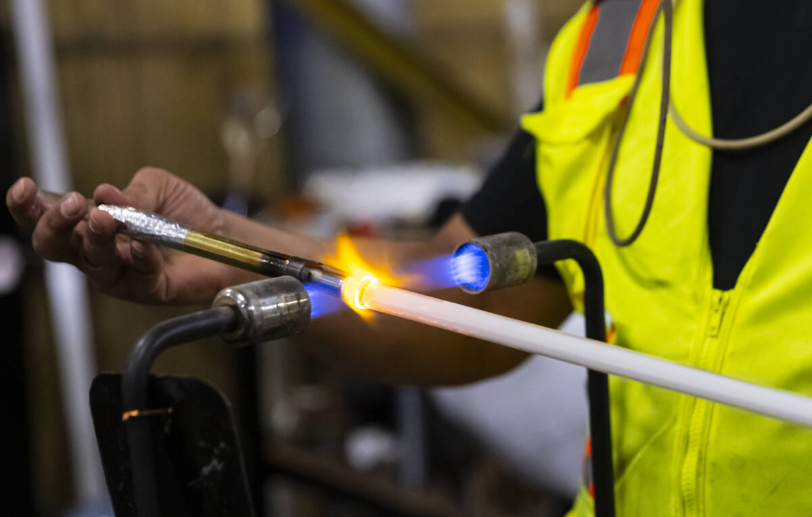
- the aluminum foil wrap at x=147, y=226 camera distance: 35 inches
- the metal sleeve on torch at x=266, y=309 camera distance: 29 inches
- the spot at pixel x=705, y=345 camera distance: 37 inches
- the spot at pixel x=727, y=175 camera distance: 38 inches
